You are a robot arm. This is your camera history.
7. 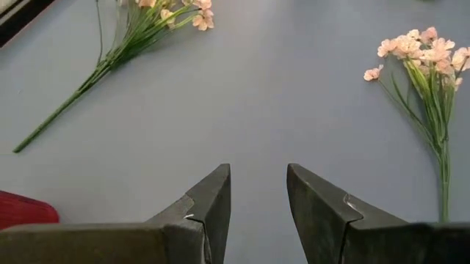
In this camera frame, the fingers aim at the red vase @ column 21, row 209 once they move down.
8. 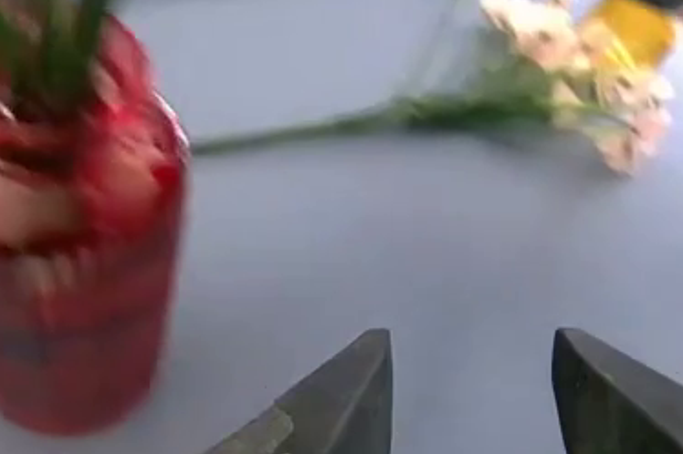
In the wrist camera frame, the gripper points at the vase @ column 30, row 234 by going up.
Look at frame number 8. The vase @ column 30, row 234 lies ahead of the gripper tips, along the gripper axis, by 0.007 m.
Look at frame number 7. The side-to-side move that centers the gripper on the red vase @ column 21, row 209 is 0.171 m left.
